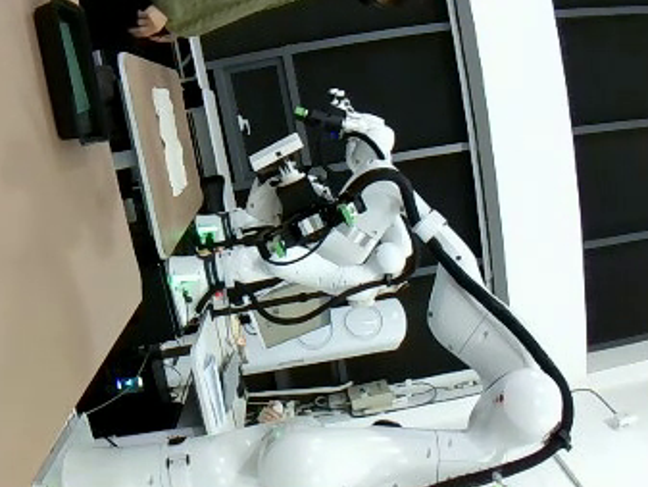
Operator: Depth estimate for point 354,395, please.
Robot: Looks like 5.304 m.
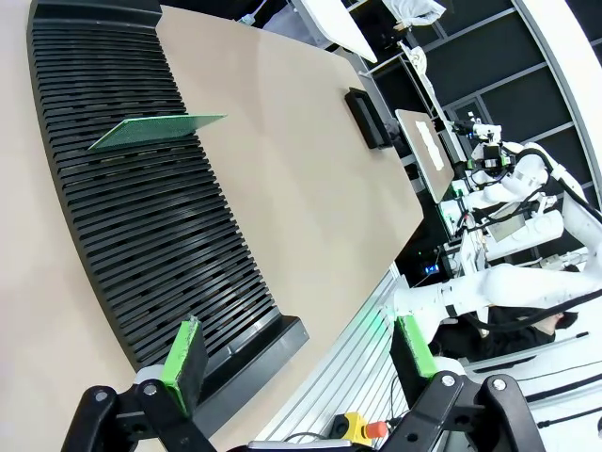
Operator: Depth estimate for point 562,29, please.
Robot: Looks like 2.735 m.
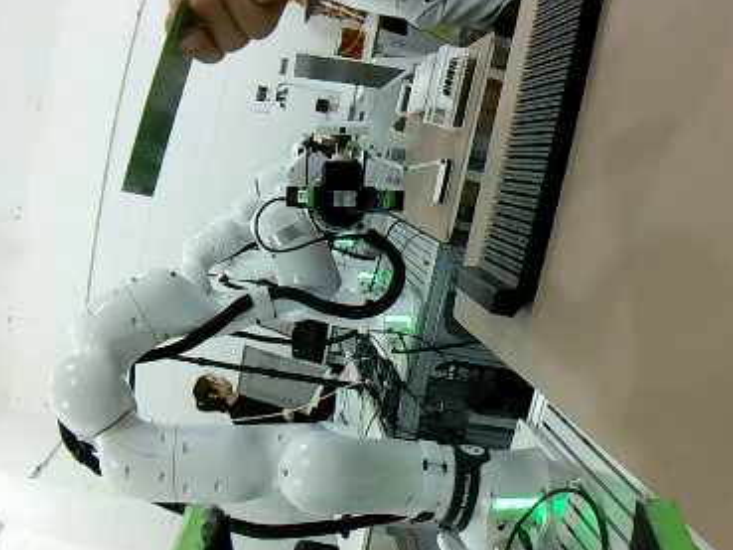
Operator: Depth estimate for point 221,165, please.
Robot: Looks like 5.233 m.
